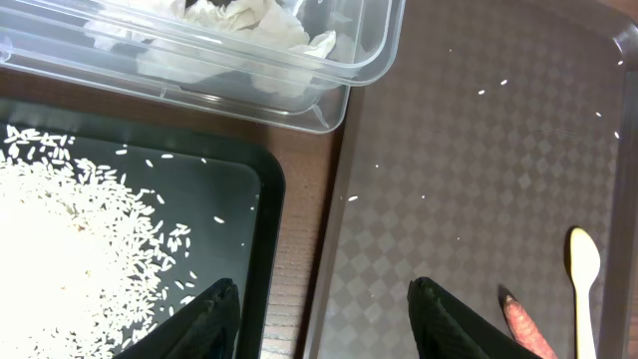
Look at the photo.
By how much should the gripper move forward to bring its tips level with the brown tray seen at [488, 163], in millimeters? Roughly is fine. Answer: Measured along the approach axis, the fingertips are short of the brown tray seen at [488, 163] by 182 millimeters.
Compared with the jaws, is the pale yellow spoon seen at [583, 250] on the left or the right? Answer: In the photo, the pale yellow spoon seen at [583, 250] is found to the right of the gripper.
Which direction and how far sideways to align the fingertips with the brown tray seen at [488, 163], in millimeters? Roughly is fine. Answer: Compared with the fingertips, the brown tray seen at [488, 163] sits off to the side by 143 millimeters to the right.
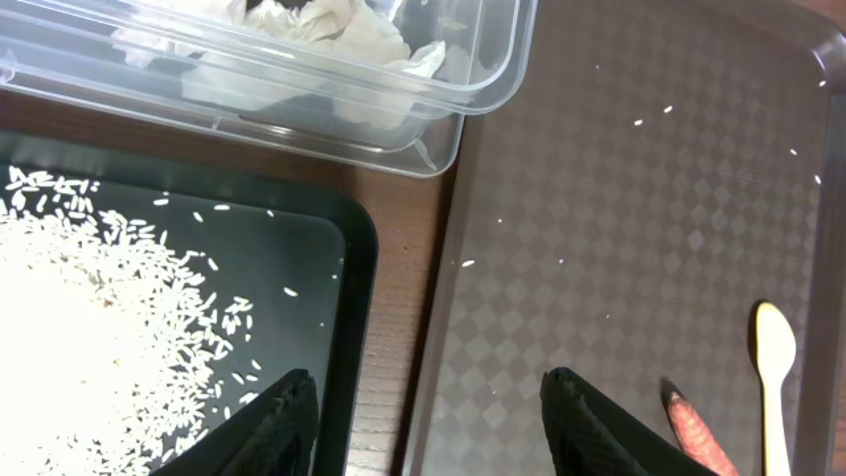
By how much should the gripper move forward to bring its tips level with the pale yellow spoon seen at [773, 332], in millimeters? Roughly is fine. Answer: Measured along the approach axis, the fingertips are short of the pale yellow spoon seen at [773, 332] by 164 millimeters.
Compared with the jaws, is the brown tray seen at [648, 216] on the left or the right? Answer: In the photo, the brown tray seen at [648, 216] is found to the right of the gripper.
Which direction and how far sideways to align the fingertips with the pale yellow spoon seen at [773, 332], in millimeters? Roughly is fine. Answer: Compared with the fingertips, the pale yellow spoon seen at [773, 332] sits off to the side by 239 millimeters to the right.
